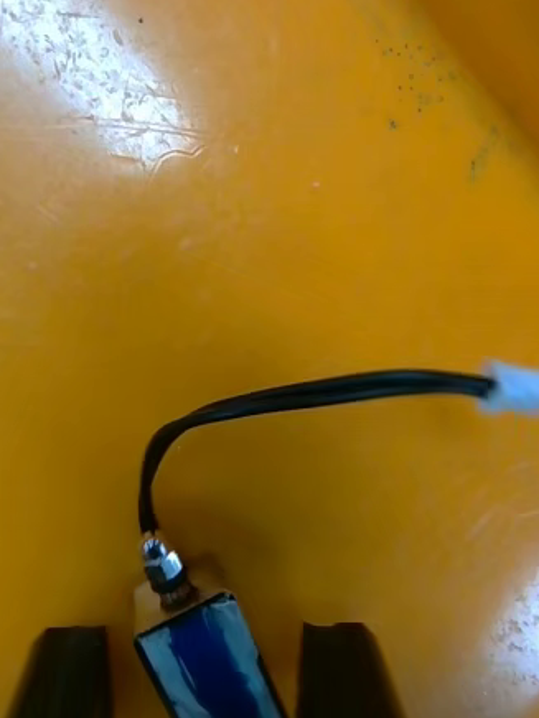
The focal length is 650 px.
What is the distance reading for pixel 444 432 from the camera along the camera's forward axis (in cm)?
11.3

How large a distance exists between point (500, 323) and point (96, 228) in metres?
0.069

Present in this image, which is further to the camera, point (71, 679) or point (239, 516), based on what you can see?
point (239, 516)

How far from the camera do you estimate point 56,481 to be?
100 millimetres

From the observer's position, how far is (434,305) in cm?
11.0

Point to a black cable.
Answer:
[305,399]

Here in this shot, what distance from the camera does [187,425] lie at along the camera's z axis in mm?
102

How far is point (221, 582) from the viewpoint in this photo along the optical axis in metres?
0.104

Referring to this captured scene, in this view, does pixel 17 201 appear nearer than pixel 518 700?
Yes

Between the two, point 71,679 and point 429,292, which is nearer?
point 71,679

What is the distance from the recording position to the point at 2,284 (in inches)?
3.71

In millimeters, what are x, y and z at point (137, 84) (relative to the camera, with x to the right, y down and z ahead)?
(-20, -42, 95)

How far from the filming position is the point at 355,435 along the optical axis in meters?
0.110

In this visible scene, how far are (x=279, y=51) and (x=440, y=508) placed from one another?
8.0 centimetres

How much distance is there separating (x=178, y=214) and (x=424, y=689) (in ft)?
0.305

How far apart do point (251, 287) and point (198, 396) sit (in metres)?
0.019

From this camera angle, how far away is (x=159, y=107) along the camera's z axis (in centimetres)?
9.7

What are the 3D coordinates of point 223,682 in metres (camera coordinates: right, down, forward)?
(-0.007, 0.046, 0.093)
